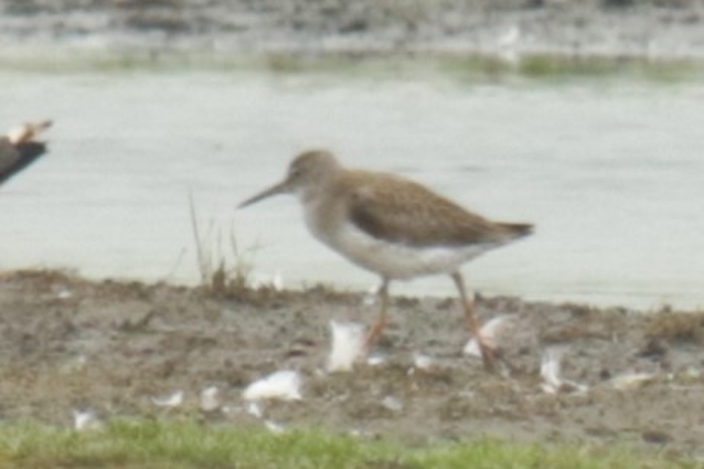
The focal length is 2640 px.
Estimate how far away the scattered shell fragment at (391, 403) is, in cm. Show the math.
Edge pixels: (382, 398), (402, 408)
Actual span ≈ 8.8 cm
Span in the image = √((402 − 382)² + (408 − 398)²) = 22 px
Distance = focal length × actual span ÷ span in the image = 2640 × 8.8 ÷ 22 = 1056.0 cm
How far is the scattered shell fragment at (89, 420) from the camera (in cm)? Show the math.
Edge pixels: (74, 422), (102, 422)
Actual span ≈ 10.5 cm
Span in the image = 102 − 74 = 28 px
Distance = focal length × actual span ÷ span in the image = 2640 × 10.5 ÷ 28 = 990.0 cm
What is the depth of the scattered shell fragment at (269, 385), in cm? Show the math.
Edge pixels: (242, 394), (301, 394)
Actual span ≈ 23.8 cm
Span in the image = 301 − 242 = 59 px
Distance = focal length × actual span ÷ span in the image = 2640 × 23.8 ÷ 59 = 1064.9 cm
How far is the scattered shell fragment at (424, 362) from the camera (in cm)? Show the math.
Edge pixels: (412, 357), (434, 364)
Actual span ≈ 9.7 cm
Span in the image = √((434 − 412)² + (364 − 357)²) = 23 px
Distance = focal length × actual span ÷ span in the image = 2640 × 9.7 ÷ 23 = 1113.4 cm
